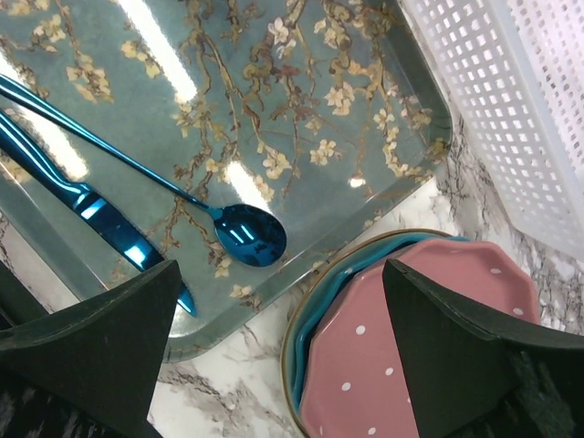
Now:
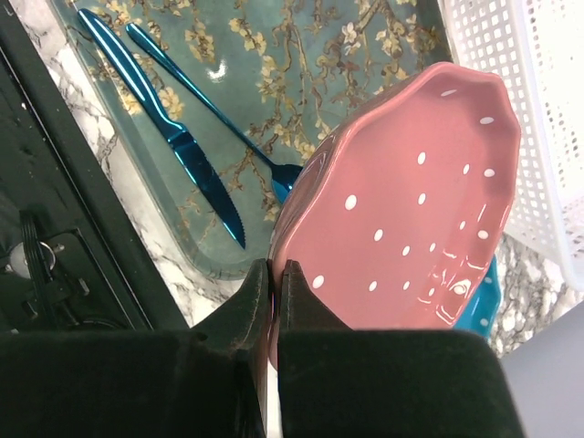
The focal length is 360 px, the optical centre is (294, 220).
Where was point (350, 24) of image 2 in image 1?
[278, 19]
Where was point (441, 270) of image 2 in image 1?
hidden
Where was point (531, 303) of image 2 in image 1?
[568, 305]
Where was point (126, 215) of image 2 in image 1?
[40, 305]
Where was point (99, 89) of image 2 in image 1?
out of view
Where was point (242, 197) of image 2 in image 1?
[181, 256]
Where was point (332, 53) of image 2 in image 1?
[262, 59]
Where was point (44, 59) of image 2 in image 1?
out of view
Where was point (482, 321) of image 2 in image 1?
hidden
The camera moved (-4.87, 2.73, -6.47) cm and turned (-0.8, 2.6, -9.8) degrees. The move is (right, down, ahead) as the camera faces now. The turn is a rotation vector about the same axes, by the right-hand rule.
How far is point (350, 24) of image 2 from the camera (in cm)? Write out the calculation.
Same point in image 1: (278, 19)
Lens distortion: small
Without the rotation = (278, 19) rotated by (0.8, -2.6, 9.8) degrees = (297, 11)
Shift in x = 297 − 350 = -53 px
Pixels from centre = 297 − 294 = 3 px
Depth = (focal length × move right − pixels from centre × move ahead) / shift = (360 × (-4.87) − 3 × (-6.47)) / (-53) = (-1753.2 − (-19.41)) / (-53) = -1733.79 / (-53) = 32.7 cm
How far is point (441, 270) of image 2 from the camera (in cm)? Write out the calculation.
Same point in image 1: hidden, so can't triangulate
Depth by eye ≈ 24.7 cm
